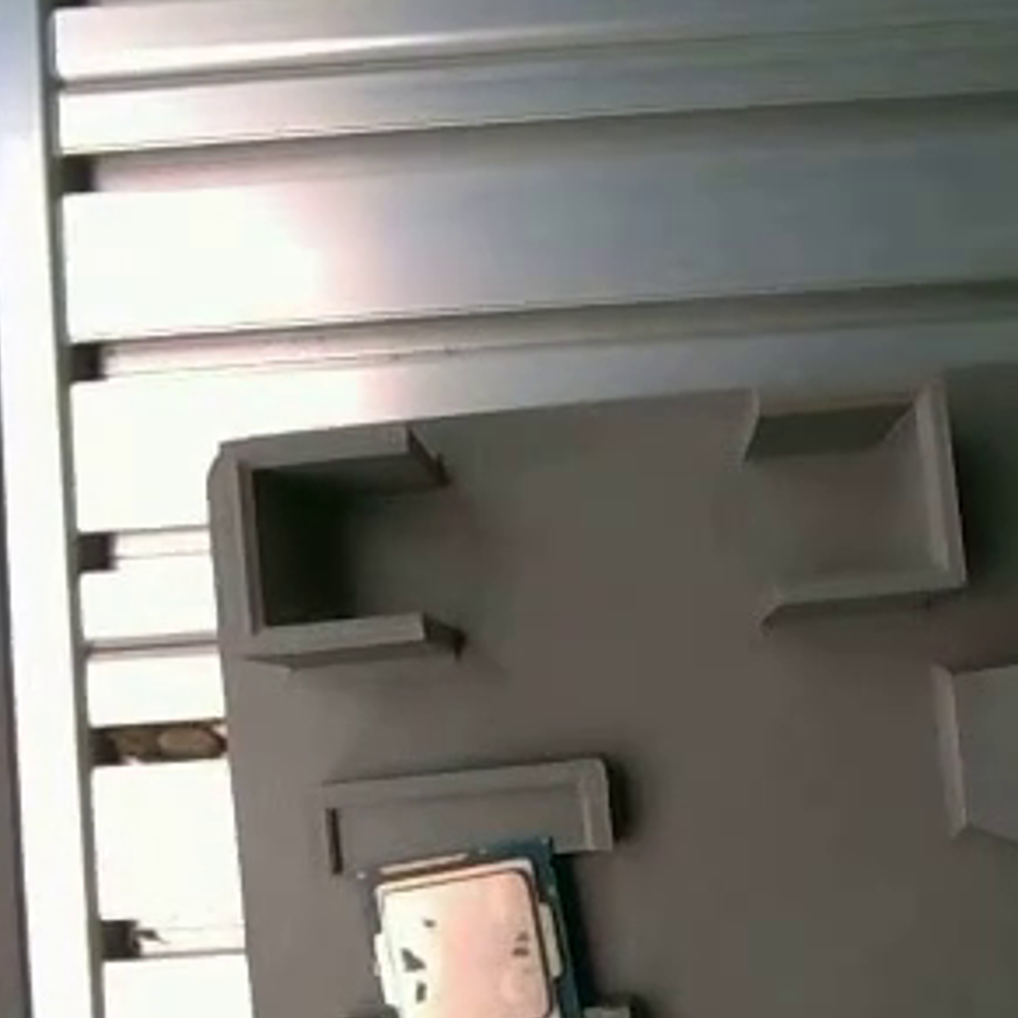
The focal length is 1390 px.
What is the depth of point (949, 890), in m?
0.275
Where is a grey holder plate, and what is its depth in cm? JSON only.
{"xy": [848, 960], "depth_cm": 27.5}
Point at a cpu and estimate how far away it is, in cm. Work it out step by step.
Position in the image: (470, 949)
Edge pixels: (374, 968), (563, 931)
Size in the image = √((563 - 374)² + (968 - 931)²) = 193 px
True size ≈ 3.6 cm
Distance = focal length × true size / size in the image = 1390 × 3.6 / 193 = 25.9 cm
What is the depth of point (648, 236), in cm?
28.6
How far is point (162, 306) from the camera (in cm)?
28.7
